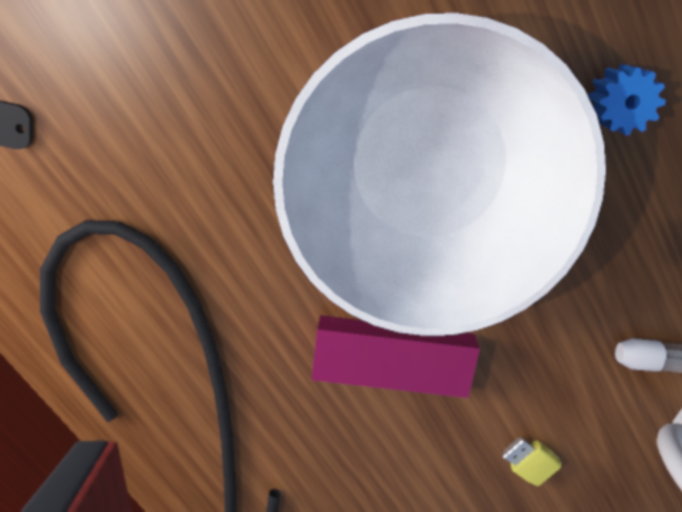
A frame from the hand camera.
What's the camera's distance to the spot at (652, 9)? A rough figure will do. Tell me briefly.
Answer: About 9 inches.
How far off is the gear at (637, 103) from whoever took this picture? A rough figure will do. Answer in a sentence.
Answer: It's roughly 9 inches from the lens.
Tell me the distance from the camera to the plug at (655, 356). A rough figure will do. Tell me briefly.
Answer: About 11 inches.
